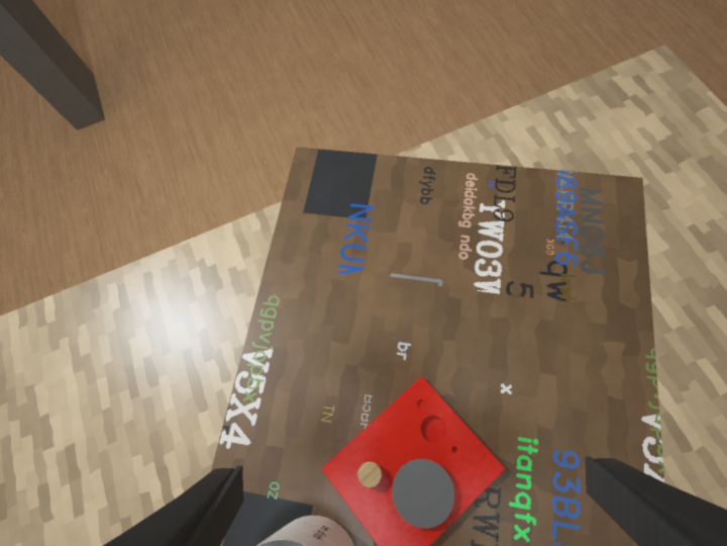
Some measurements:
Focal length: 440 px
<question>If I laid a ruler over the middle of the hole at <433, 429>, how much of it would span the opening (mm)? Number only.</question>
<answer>21</answer>
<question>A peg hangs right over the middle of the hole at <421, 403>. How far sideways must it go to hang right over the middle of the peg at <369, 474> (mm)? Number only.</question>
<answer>70</answer>
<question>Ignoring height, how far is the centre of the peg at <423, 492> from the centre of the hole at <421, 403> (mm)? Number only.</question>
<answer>68</answer>
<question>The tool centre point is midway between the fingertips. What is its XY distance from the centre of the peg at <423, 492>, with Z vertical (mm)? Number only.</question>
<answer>30</answer>
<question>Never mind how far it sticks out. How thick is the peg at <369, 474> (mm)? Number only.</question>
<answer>19</answer>
